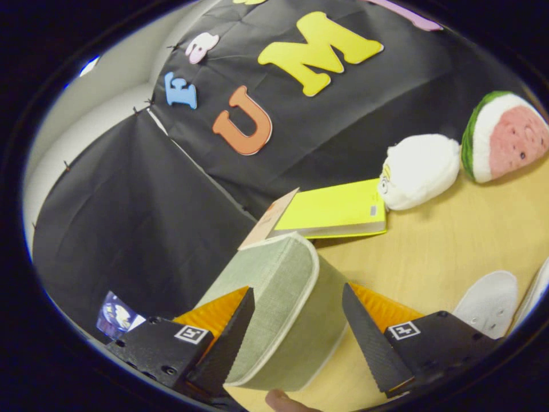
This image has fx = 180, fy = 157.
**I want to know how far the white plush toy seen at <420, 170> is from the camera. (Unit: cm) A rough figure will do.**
approximately 24 cm

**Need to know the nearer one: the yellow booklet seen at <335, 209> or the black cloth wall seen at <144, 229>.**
the yellow booklet

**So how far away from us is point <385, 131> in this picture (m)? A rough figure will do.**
approximately 0.45 m

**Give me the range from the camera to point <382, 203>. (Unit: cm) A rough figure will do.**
approximately 34 cm

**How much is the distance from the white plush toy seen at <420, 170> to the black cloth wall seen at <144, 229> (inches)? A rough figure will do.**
approximately 44 in

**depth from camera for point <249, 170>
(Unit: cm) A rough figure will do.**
approximately 86 cm

